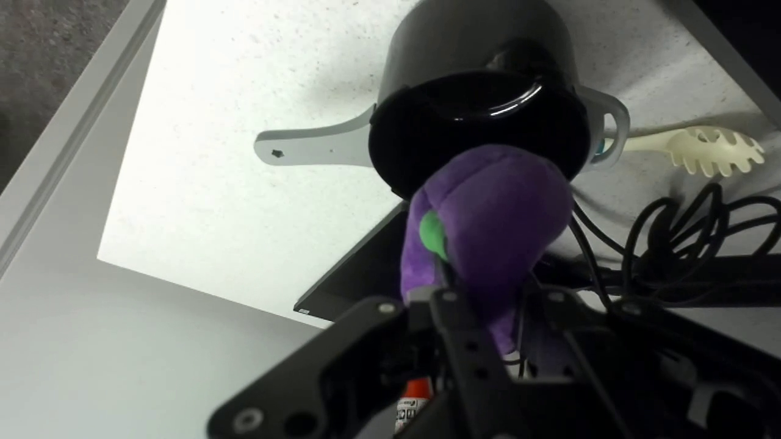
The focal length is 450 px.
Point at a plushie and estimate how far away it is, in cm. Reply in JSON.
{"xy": [506, 207], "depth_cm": 14.0}
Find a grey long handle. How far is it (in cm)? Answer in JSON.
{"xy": [317, 146], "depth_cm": 25.6}
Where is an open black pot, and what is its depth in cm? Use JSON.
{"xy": [475, 49], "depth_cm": 20.7}
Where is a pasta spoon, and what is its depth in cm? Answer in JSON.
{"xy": [711, 149], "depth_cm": 30.6}
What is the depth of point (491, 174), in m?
0.146
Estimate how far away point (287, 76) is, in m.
0.306
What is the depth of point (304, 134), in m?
0.255
